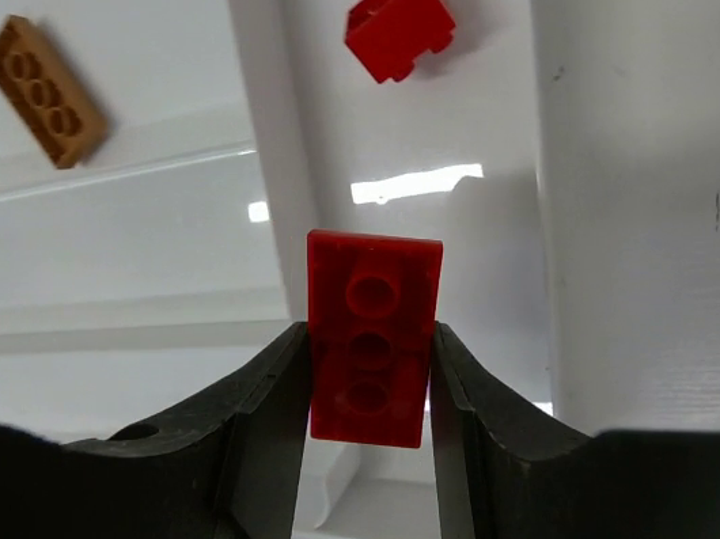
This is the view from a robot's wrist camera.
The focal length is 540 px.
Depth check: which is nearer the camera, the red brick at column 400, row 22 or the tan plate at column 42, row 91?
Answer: The red brick.
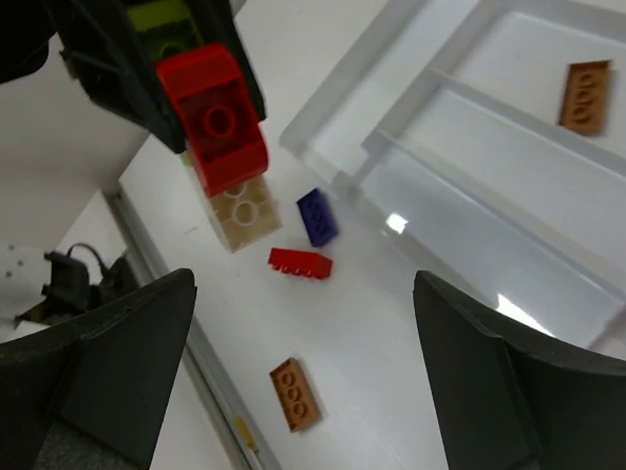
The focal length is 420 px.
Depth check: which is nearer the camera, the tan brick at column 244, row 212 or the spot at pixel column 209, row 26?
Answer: The spot at pixel column 209, row 26.
